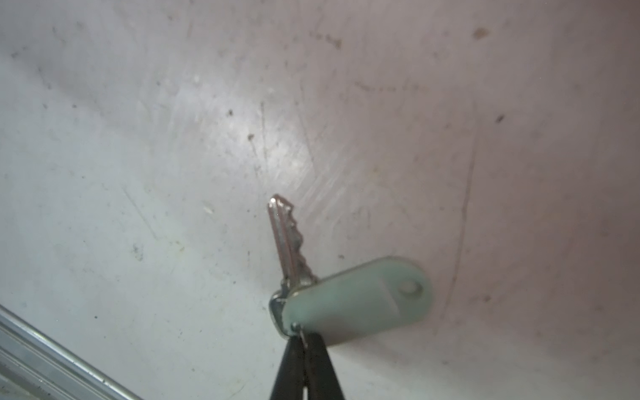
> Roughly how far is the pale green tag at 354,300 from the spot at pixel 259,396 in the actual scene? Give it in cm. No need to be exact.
~8 cm
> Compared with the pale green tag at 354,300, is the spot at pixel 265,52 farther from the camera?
No
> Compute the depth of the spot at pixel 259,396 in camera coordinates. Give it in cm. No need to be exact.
Looks like 13 cm.
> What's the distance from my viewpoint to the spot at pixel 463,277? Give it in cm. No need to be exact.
8 cm or so.
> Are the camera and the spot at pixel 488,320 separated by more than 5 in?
No
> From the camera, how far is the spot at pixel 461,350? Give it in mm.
That's 93 mm.
